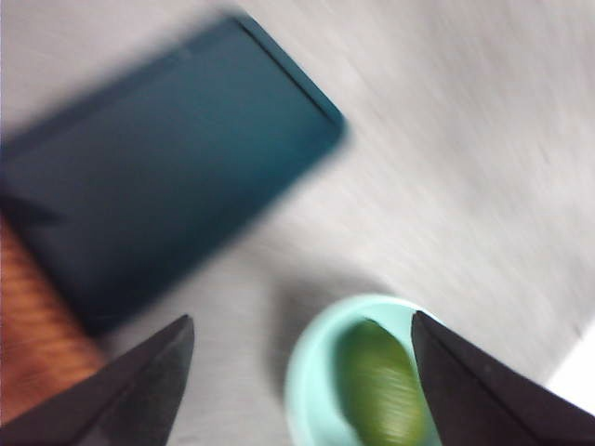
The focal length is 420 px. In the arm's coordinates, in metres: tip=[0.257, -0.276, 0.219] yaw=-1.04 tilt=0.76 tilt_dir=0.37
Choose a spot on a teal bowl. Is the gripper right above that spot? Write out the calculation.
Teal bowl: at (317, 422)
Going straight down, the gripper lands at: (265, 369)
Gap right in the image ≈ 0.038 m
Gap up in the image ≈ -0.035 m
Image right, in the arm's axes = (cos(yaw), sin(yaw)) = (cos(-1.04), sin(-1.04)) = (0.506, -0.862)
Image up, in the arm's axes = (-sin(yaw), cos(yaw)) = (0.862, 0.506)
Move = gap right × image right + gap up × image up = 0.038 × (0.506, -0.862) + (-0.035) × (0.862, 0.506) = (-0.011, -0.050) m
Goal = tip + move = (0.257, -0.276) + (-0.011, -0.050) = (0.246, -0.326) m
Length of the move = √((-0.011)² + (-0.050)²) = 0.051 m
Lined up (within 0.02 m)? 0.051 ≥ 0.02, so no
